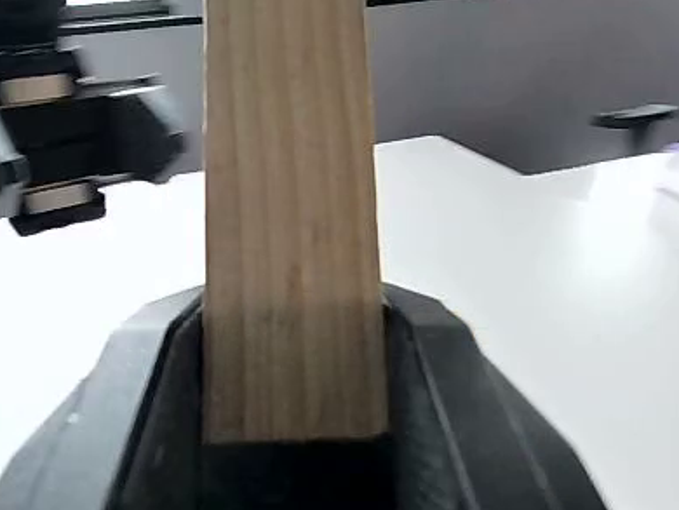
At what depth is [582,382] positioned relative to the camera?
410 mm

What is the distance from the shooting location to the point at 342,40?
0.096 m

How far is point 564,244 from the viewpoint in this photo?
611 millimetres

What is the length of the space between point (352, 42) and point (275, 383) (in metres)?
0.061

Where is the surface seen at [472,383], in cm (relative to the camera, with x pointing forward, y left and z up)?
(6.6, -1.6, -1.6)

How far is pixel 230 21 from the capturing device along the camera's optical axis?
95mm

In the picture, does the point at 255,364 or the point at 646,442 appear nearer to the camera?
the point at 255,364

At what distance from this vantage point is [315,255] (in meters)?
0.088

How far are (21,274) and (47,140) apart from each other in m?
0.512

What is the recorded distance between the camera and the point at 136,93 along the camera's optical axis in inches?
6.72

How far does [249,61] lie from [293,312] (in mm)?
45

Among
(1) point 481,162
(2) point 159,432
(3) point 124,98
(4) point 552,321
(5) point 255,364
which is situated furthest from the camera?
(1) point 481,162

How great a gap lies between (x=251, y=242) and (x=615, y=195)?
74.8cm

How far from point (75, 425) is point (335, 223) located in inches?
1.93

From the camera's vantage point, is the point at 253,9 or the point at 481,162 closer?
the point at 253,9

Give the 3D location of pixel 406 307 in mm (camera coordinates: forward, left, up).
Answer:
(84, -10, -8)

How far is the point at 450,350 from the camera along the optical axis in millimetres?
72

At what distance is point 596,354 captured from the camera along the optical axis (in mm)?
439

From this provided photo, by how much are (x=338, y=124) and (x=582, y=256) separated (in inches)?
21.93

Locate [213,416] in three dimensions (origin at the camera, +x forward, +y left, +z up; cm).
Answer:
(8.1, 2.0, -2.5)

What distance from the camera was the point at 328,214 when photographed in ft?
0.293

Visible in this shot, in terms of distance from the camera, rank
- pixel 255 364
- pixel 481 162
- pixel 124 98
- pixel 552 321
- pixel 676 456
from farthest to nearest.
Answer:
1. pixel 481 162
2. pixel 552 321
3. pixel 676 456
4. pixel 124 98
5. pixel 255 364
